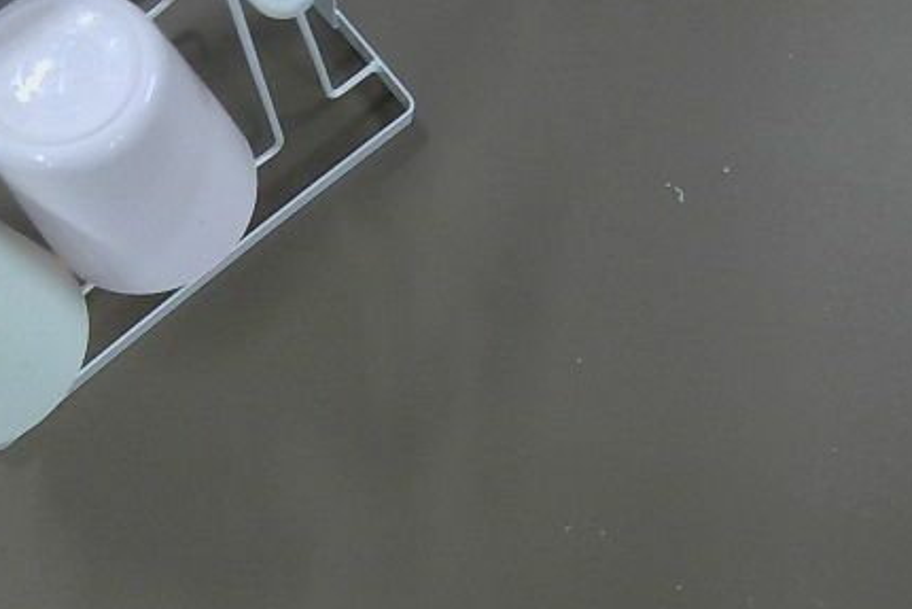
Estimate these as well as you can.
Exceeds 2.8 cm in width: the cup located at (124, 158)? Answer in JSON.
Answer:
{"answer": true}
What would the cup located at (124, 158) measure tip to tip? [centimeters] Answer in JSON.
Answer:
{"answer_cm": 10.0}
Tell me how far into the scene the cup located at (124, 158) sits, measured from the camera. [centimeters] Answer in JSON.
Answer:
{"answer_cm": 27.5}
